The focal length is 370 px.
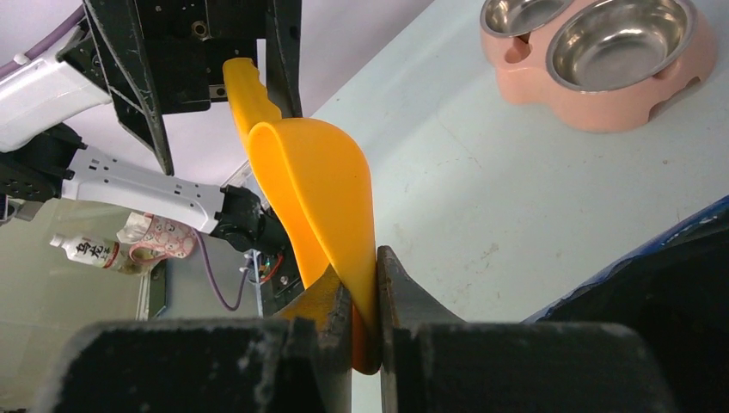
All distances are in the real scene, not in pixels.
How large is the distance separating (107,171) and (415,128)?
445mm

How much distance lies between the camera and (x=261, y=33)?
25.0 cm

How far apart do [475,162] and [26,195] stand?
56.3 centimetres

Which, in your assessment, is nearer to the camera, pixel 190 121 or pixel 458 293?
pixel 458 293

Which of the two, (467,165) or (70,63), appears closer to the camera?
(70,63)

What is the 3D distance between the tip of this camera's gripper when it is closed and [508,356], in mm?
118

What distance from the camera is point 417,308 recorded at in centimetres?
8.3

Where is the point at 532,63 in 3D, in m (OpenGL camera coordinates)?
(0.200, 0.174, -0.445)

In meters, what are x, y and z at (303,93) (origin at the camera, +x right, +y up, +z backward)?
(-0.142, 0.254, -0.826)

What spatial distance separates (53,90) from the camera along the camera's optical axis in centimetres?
34.2

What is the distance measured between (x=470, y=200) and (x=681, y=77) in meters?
0.24

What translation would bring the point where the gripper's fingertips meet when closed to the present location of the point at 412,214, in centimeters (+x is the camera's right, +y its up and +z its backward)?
(6.5, 0.7, -38.3)

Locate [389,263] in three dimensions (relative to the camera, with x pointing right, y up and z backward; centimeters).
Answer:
(0.7, -1.8, -11.7)

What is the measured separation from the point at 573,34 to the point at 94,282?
1.29 m

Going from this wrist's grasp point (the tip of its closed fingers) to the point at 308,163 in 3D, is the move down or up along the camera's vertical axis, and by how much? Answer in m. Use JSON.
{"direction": "up", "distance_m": 0.033}

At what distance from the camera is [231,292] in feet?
2.38

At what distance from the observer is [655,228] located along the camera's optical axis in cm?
34.6

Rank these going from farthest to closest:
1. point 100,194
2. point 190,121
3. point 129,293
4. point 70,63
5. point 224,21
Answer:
point 129,293, point 190,121, point 100,194, point 70,63, point 224,21

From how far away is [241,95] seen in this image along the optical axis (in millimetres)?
212

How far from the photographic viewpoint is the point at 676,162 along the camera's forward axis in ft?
1.17

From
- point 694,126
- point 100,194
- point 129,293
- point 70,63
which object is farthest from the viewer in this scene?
point 129,293

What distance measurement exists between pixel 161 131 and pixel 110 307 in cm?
114.1

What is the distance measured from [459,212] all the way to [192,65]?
1.155 ft

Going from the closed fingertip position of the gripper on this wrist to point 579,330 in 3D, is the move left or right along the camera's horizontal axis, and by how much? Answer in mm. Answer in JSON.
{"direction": "right", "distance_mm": 20}

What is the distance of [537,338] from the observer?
0.03 meters

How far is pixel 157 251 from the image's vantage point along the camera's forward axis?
91.2cm
